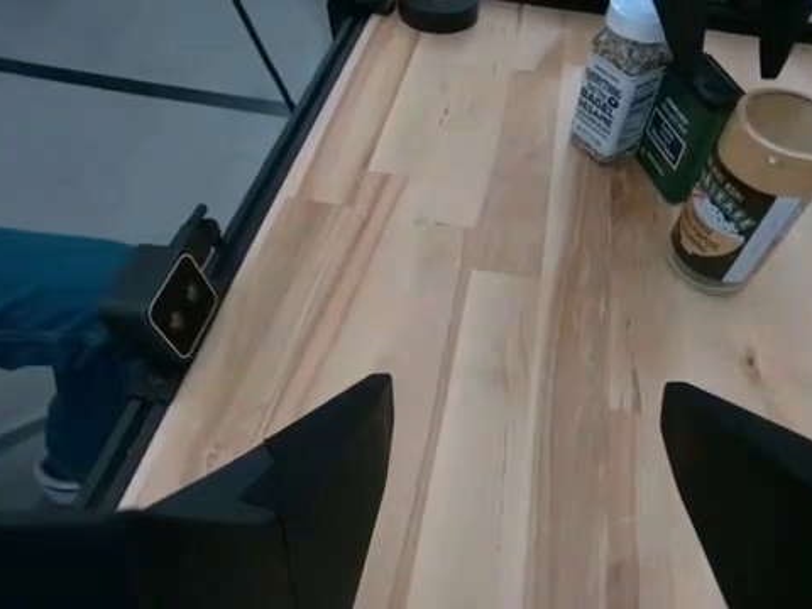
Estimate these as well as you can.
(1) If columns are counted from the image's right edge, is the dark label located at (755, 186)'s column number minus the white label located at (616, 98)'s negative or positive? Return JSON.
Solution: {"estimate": "negative"}
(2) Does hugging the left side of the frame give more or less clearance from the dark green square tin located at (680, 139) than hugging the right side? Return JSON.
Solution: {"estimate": "more"}
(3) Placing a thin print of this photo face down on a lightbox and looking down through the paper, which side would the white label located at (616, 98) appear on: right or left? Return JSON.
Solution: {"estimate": "left"}
